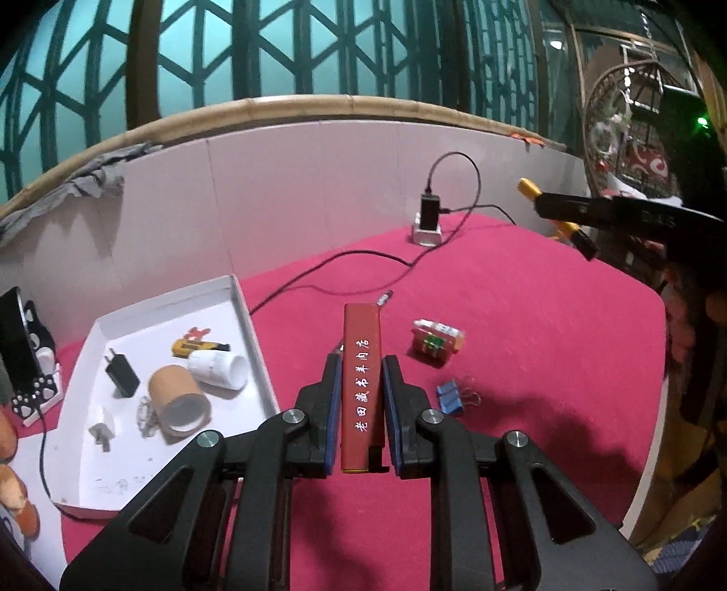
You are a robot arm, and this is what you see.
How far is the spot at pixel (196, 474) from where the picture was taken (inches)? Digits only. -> 2.0
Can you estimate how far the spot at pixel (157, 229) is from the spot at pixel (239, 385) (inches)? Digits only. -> 11.2
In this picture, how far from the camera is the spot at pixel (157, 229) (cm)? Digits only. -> 33.9
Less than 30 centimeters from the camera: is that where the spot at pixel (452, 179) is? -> nope
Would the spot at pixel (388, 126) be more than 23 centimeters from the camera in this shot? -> yep
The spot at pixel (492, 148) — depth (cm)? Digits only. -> 72.1
